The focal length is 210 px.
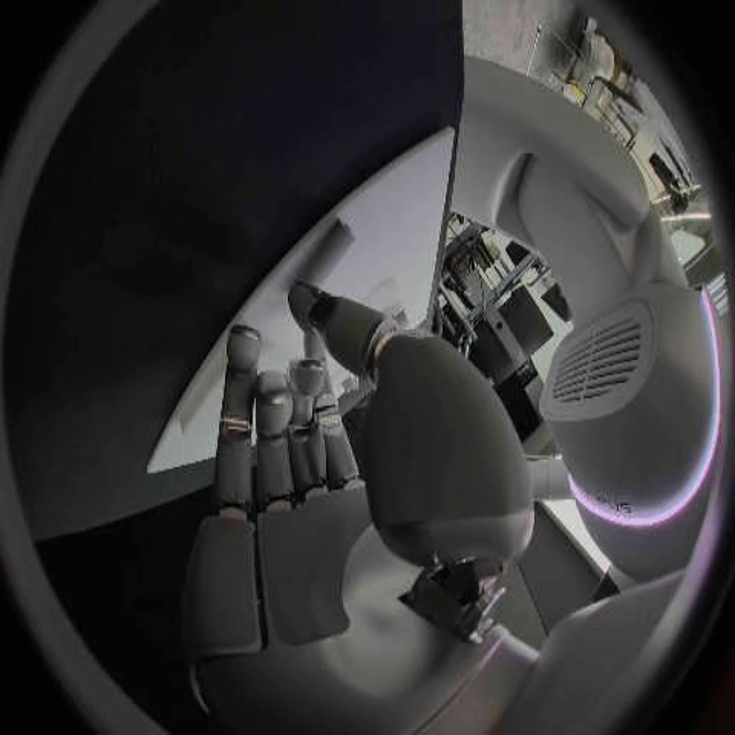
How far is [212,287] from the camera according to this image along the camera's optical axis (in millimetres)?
98

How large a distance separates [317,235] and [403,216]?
0.073 meters

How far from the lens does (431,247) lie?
0.690 feet

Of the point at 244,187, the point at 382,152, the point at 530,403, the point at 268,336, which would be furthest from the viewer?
the point at 530,403

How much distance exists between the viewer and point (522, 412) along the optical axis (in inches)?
96.80

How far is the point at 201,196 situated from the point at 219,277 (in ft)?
0.136

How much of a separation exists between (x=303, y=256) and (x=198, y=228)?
62mm

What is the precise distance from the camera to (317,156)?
82 millimetres

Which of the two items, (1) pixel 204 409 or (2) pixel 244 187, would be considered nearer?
(2) pixel 244 187

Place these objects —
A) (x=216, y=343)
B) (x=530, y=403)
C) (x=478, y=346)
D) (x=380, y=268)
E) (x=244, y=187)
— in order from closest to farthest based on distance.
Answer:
(x=244, y=187) < (x=216, y=343) < (x=380, y=268) < (x=478, y=346) < (x=530, y=403)

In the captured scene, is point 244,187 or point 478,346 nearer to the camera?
point 244,187

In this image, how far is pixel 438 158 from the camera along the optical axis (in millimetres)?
110

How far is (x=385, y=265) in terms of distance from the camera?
0.183 meters

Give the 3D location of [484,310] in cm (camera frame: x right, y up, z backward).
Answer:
(73.6, 27.4, -109.9)

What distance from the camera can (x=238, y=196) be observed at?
74 millimetres

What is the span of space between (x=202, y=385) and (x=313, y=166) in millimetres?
148

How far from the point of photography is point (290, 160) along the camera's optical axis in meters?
0.076

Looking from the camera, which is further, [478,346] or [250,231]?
[478,346]

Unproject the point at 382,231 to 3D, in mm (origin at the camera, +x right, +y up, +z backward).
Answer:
(15, 82, -143)

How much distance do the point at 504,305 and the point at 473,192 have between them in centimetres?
110.4

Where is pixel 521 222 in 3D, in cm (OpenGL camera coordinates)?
(27.6, 20.0, -26.2)

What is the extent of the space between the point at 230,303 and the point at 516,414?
3.379 meters

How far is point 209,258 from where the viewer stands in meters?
0.085
